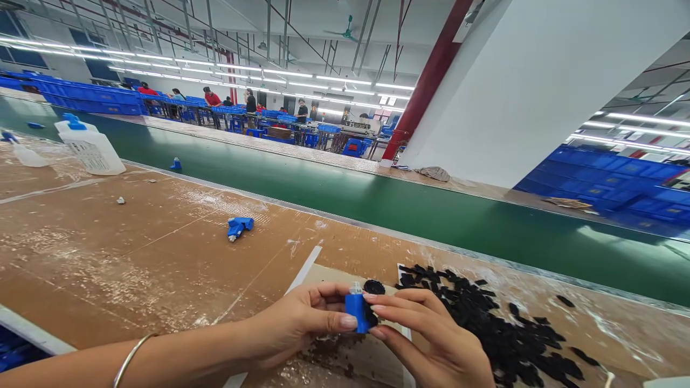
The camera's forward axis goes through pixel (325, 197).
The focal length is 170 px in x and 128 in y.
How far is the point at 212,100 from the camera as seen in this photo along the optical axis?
5.170 m

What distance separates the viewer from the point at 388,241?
16.72 inches

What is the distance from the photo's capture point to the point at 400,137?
182.1 cm

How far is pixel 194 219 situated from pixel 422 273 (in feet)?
1.696

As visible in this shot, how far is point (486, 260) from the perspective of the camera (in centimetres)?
42.7

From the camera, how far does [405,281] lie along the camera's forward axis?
1.052 feet

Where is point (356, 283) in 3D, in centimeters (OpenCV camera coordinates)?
(3.4, 12.5, 18.8)

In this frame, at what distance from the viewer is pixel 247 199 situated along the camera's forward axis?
1.692 ft

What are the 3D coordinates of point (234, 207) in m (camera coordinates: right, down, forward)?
(-0.248, 0.035, 0.470)

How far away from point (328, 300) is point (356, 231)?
0.251 m

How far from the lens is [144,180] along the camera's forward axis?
1.713 ft

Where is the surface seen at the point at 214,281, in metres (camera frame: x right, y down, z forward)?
(-0.177, 0.177, 0.274)

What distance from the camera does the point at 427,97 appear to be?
66.54 inches

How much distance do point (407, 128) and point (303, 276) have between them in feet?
6.825

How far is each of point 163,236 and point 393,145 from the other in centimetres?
202.6

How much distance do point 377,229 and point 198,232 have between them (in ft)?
1.396

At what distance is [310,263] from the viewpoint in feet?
1.079

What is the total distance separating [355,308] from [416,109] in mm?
2216
